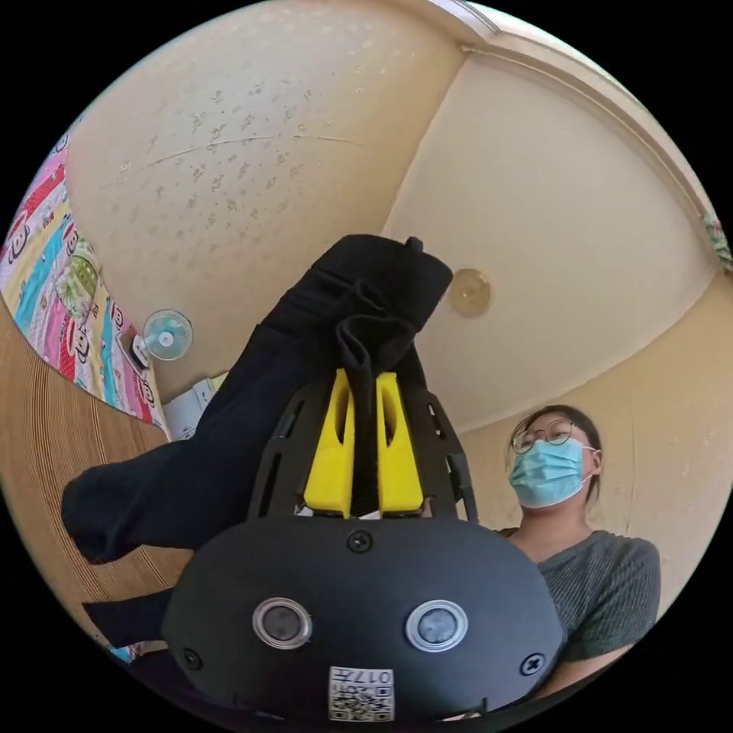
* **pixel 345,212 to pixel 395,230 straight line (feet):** 1.9
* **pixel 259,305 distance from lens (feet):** 5.7
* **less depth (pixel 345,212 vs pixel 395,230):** pixel 345,212
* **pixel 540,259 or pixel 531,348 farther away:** pixel 531,348
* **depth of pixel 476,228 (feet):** 4.4
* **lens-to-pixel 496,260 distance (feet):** 4.6
